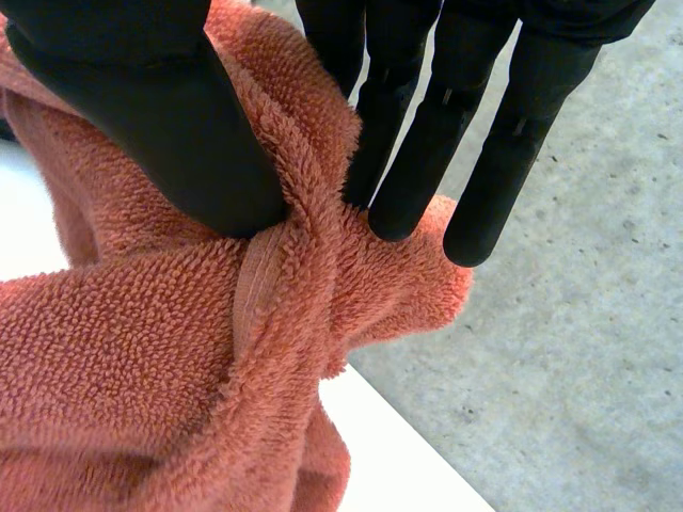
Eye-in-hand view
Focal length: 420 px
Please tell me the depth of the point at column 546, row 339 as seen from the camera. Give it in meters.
0.57 meters from the camera.
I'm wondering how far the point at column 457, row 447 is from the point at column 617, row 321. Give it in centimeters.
About 28 centimeters, straight-line.
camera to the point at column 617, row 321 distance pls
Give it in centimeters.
Estimated at 52 centimeters.
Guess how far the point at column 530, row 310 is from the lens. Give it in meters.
Somewhere near 0.57 meters.
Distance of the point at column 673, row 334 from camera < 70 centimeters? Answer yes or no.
Yes.
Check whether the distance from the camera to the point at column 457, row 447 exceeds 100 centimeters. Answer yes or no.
No.
